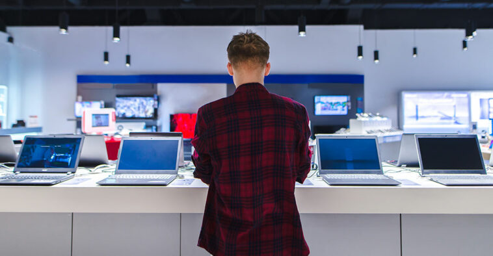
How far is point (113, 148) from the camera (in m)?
4.480
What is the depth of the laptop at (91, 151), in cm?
244.9
